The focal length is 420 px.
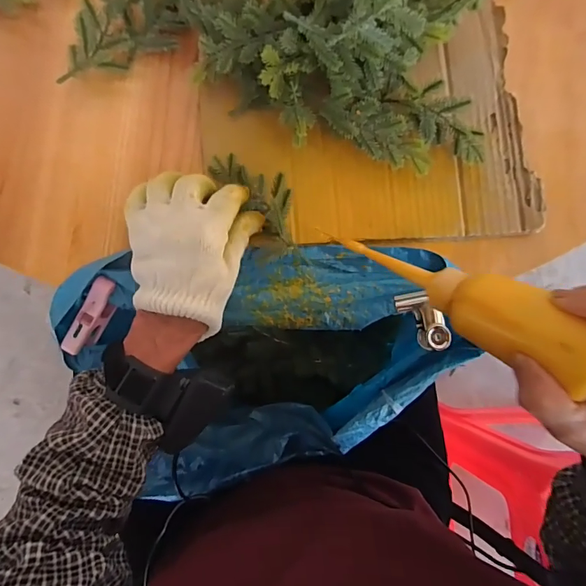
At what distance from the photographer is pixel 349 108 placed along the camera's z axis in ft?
1.15

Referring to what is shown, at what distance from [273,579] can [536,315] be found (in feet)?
0.76

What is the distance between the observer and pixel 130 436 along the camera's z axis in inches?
12.08

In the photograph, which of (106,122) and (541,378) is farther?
(106,122)

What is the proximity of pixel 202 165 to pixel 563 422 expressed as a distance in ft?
1.08

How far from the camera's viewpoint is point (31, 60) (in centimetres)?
39.1

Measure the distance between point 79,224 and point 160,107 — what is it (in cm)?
13.1

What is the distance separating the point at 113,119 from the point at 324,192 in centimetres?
20.4

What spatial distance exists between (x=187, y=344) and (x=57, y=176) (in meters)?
0.20

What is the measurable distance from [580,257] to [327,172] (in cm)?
109.3

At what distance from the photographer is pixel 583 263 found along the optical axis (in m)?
1.17

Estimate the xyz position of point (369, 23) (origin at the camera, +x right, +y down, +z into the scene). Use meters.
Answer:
(0.056, -0.198, 0.309)

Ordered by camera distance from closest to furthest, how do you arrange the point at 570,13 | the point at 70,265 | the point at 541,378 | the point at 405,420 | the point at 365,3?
the point at 541,378 → the point at 365,3 → the point at 70,265 → the point at 570,13 → the point at 405,420

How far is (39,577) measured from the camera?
281 millimetres

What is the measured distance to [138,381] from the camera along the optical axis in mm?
307

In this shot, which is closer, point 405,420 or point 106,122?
point 106,122

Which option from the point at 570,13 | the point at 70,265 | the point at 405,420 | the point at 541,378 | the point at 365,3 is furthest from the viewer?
the point at 405,420

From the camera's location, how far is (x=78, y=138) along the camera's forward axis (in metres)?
0.38

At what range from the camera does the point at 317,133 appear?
38.5 cm

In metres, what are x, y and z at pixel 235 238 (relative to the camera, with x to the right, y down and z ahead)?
(-0.046, -0.043, 0.335)

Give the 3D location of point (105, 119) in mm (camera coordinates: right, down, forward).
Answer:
(-171, -158, 384)

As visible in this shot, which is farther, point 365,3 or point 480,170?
point 480,170

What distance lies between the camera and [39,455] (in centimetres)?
30.3
